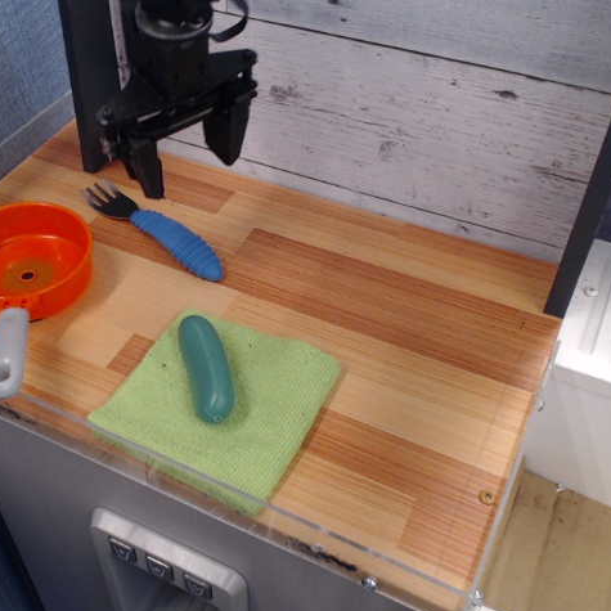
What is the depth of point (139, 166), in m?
0.44
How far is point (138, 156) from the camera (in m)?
0.44
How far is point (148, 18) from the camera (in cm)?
39.5
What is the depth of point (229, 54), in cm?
45.3
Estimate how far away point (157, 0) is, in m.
0.38
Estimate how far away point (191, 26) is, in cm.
39.0
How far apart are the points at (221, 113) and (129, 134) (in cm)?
6.4
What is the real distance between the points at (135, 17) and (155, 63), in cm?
2.6
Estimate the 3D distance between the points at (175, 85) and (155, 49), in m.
0.02
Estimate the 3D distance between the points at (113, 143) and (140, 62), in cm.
4.7
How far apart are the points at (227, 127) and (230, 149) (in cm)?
1.5
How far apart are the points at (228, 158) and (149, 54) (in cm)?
9.4
